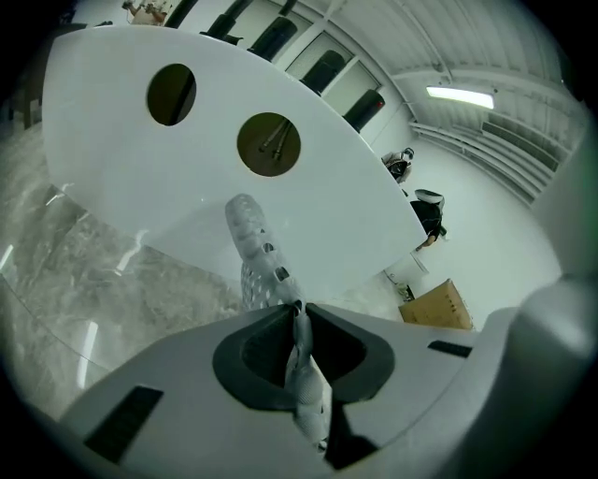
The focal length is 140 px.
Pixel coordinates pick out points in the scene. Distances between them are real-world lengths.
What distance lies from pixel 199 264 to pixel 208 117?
16.31 inches

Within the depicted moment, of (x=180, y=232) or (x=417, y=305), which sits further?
(x=417, y=305)

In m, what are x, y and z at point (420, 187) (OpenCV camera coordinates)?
(2.380, -0.983, 2.177)

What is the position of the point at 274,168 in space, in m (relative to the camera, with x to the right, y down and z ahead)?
(-0.043, -0.122, 0.233)

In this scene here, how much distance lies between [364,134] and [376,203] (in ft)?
11.137

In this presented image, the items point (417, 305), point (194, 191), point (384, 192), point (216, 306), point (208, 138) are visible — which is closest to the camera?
point (208, 138)

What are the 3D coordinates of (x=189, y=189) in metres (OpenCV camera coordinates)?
(-0.219, -0.097, 0.235)

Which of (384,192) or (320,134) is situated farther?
(384,192)

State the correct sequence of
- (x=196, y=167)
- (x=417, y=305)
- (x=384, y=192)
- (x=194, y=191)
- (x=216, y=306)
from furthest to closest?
(x=417, y=305), (x=216, y=306), (x=384, y=192), (x=194, y=191), (x=196, y=167)

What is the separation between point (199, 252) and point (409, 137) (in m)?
4.429

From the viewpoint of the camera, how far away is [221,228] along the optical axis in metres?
0.314

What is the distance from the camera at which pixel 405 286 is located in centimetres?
171.1

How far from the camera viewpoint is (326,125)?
187 millimetres

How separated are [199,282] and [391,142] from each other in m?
4.127

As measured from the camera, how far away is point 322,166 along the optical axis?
23.6cm

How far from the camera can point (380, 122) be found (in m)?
2.328

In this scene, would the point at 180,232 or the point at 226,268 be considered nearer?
the point at 180,232

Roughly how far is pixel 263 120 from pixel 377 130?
365.5 cm

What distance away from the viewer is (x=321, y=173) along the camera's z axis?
245 millimetres

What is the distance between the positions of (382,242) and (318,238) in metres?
0.215

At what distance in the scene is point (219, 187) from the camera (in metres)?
0.243

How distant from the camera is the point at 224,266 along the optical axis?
0.420 meters

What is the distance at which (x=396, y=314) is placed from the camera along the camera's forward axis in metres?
1.178
